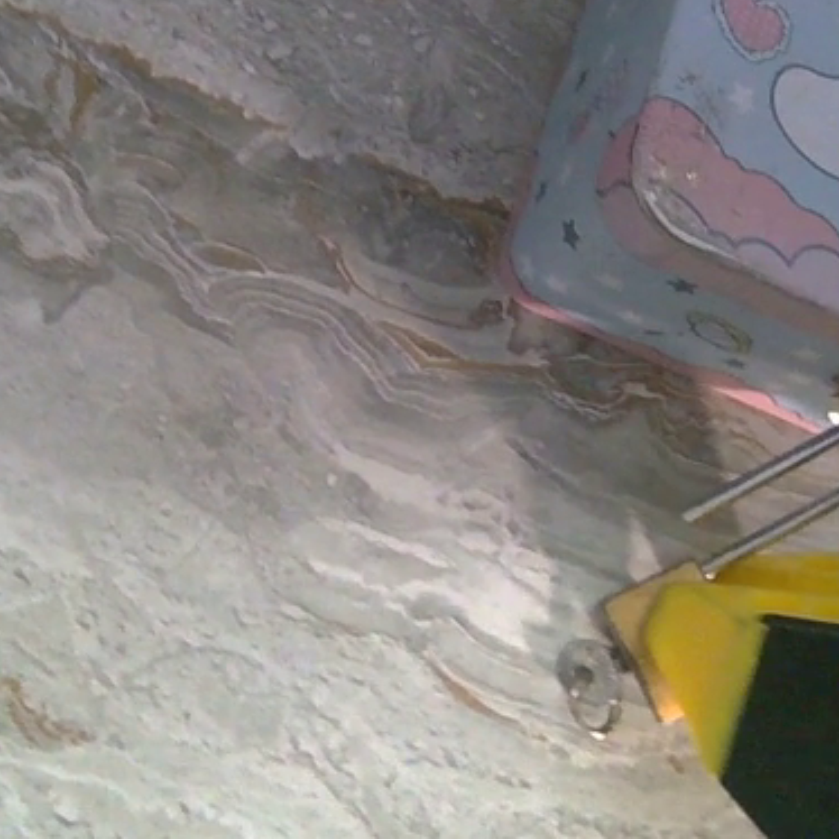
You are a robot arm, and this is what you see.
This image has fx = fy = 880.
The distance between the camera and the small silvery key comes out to two hundred twelve millimetres.
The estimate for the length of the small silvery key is twenty-one millimetres.
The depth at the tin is one hundred sixty-nine millimetres.
